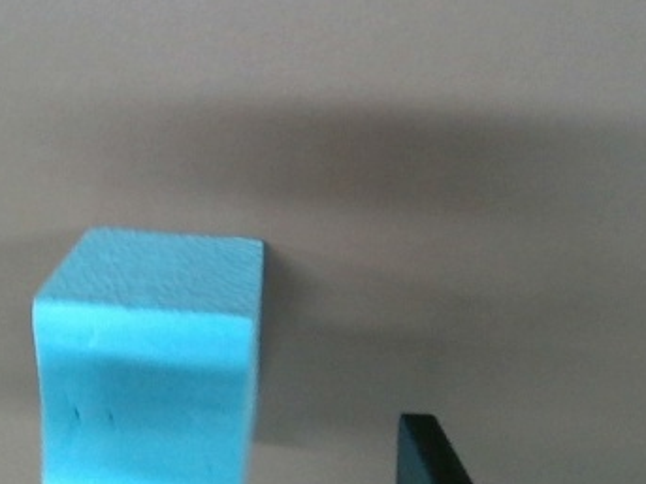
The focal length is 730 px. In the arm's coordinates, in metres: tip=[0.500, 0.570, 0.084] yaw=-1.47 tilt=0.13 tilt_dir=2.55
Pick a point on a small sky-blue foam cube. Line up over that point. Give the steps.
Small sky-blue foam cube: pixel (147, 313)
Going straight down, the gripper lands at: (208, 355)
Error right in the picture ≈ -0.017 m
Error up in the picture ≈ 0.012 m
Picture right, in the arm's axes = (cos(yaw), sin(yaw)) = (cos(-1.47), sin(-1.47)) = (0.101, -0.995)
Picture up, in the arm's axes = (-sin(yaw), cos(yaw)) = (0.995, 0.101)
Move = error right × picture right + error up × picture up = -0.017 × (0.101, -0.995) + 0.012 × (0.995, 0.101) = (0.010, 0.018) m
Goal = tip + move = (0.500, 0.570) + (0.010, 0.018) = (0.510, 0.588) m
Length of the move = √(0.010² + 0.018²) = 0.021 m
Lined up already (within 0.02 m)? 0.021 ≥ 0.02, so no
